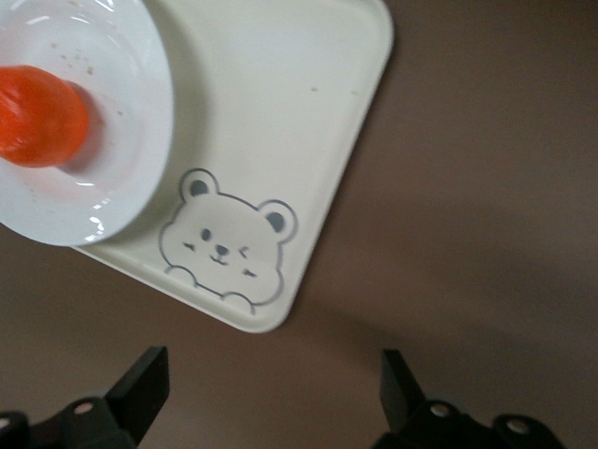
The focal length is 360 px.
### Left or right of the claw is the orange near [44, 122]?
That's left.

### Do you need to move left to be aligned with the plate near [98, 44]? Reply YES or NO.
YES

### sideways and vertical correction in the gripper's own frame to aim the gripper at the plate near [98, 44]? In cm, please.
The in-plane displacement from the gripper axis to the plate near [98, 44] amounts to 15.2 centimetres to the left and 19.1 centimetres up.

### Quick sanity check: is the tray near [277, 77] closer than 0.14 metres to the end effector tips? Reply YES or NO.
NO

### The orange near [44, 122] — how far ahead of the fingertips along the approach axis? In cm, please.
Looks like 11.2 centimetres.

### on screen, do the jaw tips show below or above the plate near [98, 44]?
In the photo, the jaw tips are below the plate near [98, 44].

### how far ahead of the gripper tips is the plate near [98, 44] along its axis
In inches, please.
Approximately 5.9 inches.

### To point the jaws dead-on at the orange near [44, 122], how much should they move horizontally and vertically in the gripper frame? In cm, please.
It's 17.4 centimetres to the left and 12.3 centimetres up in the gripper's frame.

